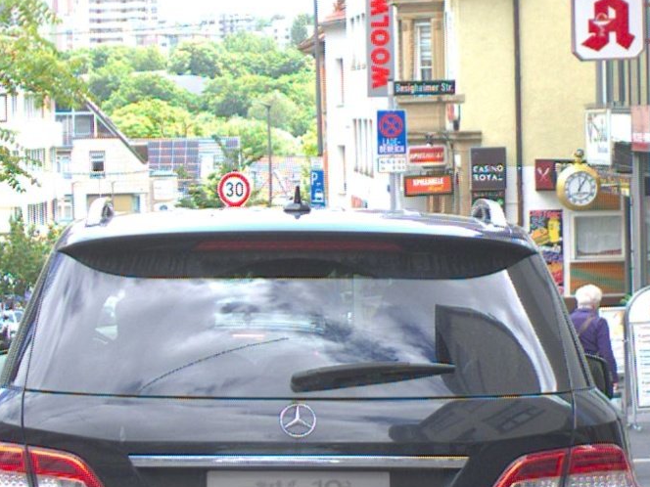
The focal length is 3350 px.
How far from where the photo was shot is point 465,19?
67420 mm

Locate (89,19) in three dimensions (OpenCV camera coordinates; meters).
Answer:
(-2.29, -2.17, 32.59)

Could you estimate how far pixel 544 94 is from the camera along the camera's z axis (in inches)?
2532

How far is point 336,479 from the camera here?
8.10m

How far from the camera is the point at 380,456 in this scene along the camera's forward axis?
26.8 feet

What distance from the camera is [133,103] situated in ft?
104

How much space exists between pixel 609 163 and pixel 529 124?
10.3m

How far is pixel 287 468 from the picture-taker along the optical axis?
8086 millimetres

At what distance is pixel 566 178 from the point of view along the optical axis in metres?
64.4

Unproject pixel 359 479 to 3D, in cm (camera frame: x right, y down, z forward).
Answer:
(8, 57, 811)

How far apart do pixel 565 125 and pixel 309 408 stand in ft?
185

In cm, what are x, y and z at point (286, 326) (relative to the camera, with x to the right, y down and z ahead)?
(-10, 20, 823)

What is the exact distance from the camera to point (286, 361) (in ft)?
26.8

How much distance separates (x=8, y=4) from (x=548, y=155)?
35833mm

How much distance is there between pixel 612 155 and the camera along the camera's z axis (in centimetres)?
6348
